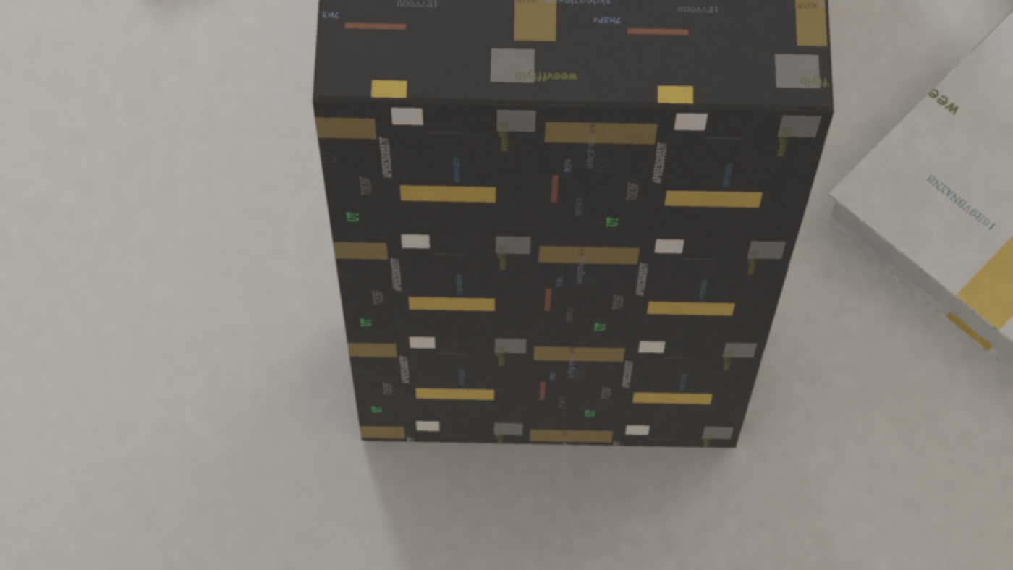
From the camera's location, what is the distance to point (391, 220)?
43.7 cm

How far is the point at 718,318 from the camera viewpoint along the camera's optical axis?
478 millimetres

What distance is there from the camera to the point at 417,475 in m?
0.547

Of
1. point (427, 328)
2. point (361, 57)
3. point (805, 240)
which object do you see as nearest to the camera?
point (361, 57)

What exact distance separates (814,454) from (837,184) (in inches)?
2.80

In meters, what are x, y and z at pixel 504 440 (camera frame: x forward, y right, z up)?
(0.547, 0.000, -0.039)

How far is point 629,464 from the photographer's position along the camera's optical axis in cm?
54.8

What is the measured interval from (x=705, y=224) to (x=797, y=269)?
141 mm

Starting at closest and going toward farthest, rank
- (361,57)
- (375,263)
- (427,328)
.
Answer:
1. (361,57)
2. (375,263)
3. (427,328)

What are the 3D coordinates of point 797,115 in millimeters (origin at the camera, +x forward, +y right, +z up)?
(396, 53, 31)

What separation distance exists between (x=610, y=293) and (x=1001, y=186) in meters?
0.148

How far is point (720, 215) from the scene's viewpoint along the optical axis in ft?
1.418

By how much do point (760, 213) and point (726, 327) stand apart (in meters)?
0.056

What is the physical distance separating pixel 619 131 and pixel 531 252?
0.178ft

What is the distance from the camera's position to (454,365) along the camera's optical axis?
0.504m

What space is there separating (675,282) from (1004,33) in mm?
172

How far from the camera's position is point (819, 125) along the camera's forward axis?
399 mm

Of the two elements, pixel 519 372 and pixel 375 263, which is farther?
pixel 519 372

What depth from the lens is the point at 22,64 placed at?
596 millimetres

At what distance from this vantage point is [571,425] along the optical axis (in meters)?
0.537

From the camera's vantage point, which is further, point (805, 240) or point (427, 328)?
point (805, 240)

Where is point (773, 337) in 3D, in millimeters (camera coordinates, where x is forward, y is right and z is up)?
(563, 69, -14)
